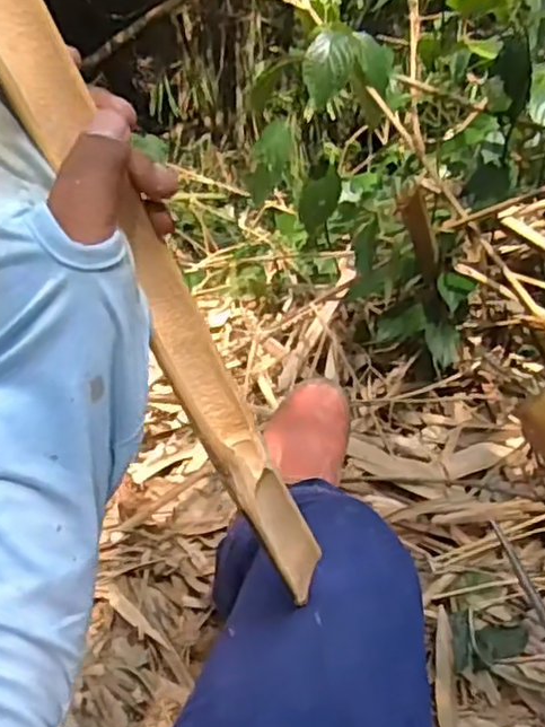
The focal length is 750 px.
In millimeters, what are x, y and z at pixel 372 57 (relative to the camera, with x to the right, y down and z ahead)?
(136, -409, 1029)

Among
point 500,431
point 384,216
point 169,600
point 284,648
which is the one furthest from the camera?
point 500,431

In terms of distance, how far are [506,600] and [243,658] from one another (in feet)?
1.772

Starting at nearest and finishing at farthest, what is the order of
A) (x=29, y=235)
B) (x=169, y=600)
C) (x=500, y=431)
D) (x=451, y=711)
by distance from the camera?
(x=29, y=235) < (x=451, y=711) < (x=169, y=600) < (x=500, y=431)

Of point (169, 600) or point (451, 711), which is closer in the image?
point (451, 711)

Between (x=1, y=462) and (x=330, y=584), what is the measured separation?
0.891ft

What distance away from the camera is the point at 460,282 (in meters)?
1.092

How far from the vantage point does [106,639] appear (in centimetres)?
88.2

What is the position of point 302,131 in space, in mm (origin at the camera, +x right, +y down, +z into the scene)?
(48, -348, 1156)

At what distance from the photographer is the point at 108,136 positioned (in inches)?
12.05

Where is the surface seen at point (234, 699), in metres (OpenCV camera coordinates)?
(-0.023, 0.206, 0.450)

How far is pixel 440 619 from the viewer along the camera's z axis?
0.873 metres

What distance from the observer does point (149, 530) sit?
995mm

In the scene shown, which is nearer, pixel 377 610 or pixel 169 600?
pixel 377 610

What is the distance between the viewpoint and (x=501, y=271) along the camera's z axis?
1037 mm

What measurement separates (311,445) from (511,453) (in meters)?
0.319

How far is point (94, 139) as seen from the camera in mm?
297

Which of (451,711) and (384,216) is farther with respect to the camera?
(384,216)

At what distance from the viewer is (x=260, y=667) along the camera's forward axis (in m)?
0.459

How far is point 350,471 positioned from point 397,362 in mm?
245

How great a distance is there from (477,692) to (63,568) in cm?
68.8

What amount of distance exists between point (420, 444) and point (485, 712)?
0.390 metres

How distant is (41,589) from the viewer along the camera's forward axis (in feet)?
0.967
